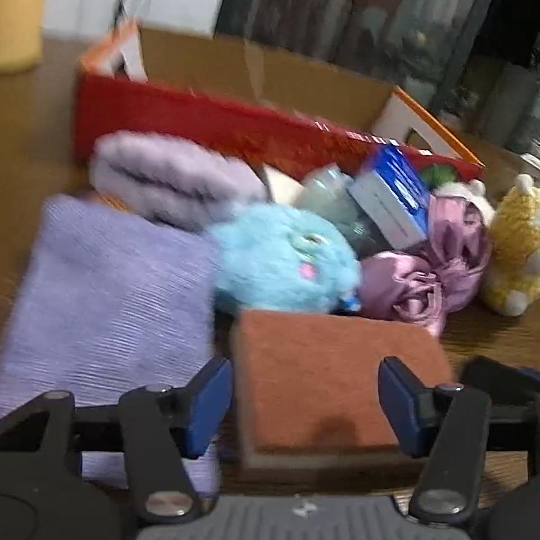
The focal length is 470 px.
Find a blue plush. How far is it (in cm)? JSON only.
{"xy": [285, 260], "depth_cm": 23.3}
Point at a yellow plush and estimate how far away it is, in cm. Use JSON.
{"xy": [528, 241], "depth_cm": 27.7}
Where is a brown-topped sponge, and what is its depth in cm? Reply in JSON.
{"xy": [335, 373], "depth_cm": 18.8}
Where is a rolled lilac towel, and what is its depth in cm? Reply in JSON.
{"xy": [172, 178], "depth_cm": 26.1}
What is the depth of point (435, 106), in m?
2.266
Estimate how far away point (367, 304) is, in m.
0.253
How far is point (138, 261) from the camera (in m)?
0.198
